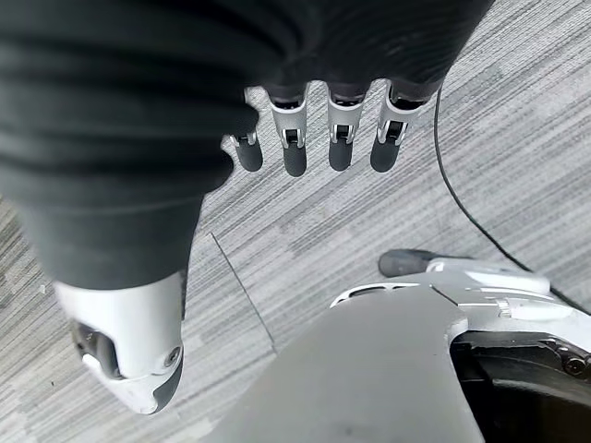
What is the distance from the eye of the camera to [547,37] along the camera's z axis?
1.525 ft

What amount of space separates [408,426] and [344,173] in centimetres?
54.1

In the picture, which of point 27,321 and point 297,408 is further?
point 27,321

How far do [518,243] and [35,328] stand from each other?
1328mm

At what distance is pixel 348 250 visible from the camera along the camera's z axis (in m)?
0.591

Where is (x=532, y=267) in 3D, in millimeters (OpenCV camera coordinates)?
(421, 53, 487)

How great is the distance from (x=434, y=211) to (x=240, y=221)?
1.317 feet

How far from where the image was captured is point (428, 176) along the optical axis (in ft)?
1.750

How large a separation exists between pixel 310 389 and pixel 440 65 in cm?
10.9

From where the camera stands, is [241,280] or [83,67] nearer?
[83,67]

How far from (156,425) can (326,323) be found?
86.8 cm

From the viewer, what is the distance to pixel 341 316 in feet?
0.512

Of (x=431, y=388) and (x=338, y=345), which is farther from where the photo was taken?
(x=338, y=345)

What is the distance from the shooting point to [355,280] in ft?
1.941

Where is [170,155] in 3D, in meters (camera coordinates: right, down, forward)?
(-0.021, -0.015, 0.054)

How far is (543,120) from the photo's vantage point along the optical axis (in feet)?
1.541

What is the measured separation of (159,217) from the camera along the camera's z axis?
6.1 centimetres

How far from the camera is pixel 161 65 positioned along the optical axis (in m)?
0.045

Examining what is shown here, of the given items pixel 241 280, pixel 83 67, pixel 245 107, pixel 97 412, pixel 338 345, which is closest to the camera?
pixel 83 67

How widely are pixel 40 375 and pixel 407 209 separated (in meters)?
1.220

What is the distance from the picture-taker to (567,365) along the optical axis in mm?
156

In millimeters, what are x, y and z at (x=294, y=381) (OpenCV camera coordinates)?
(5, 55, 109)

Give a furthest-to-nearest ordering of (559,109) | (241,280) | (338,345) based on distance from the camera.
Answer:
(241,280) → (559,109) → (338,345)
